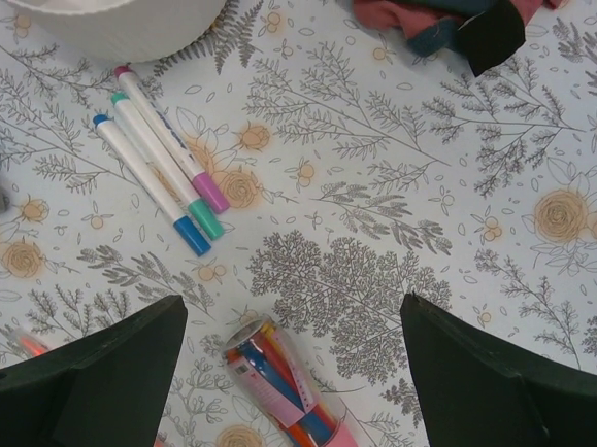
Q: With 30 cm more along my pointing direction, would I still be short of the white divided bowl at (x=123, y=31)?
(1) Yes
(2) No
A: 2
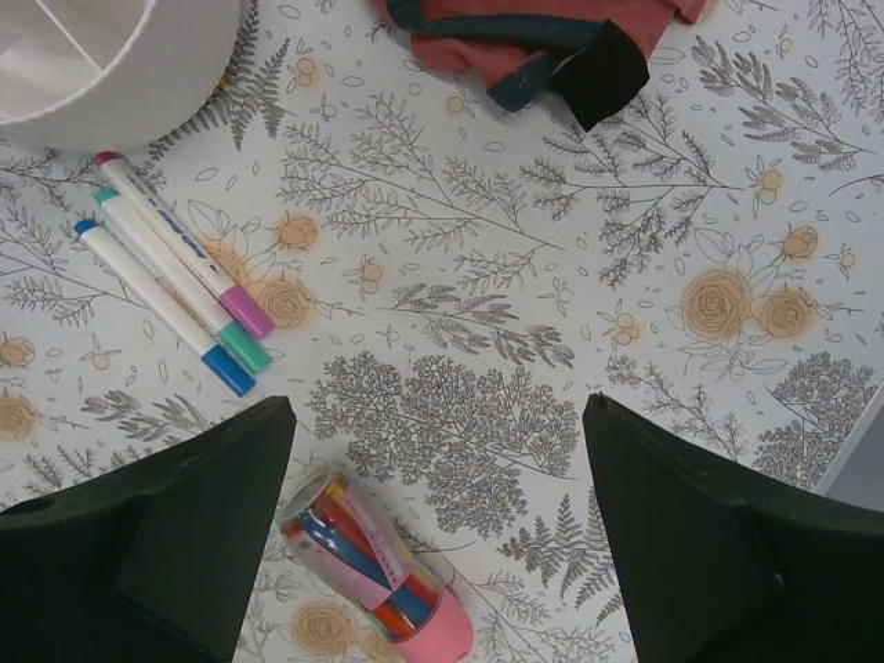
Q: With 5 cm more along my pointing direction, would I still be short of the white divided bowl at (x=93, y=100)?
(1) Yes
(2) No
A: 1
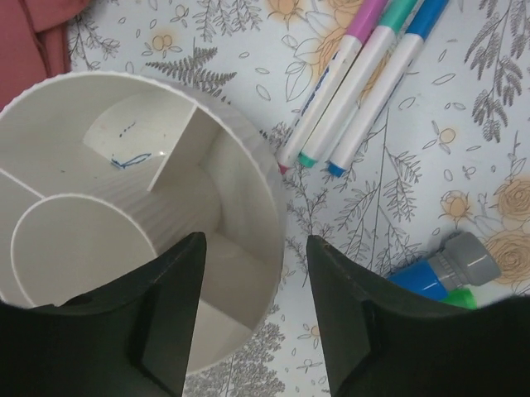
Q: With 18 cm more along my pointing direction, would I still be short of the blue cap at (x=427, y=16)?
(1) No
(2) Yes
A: 1
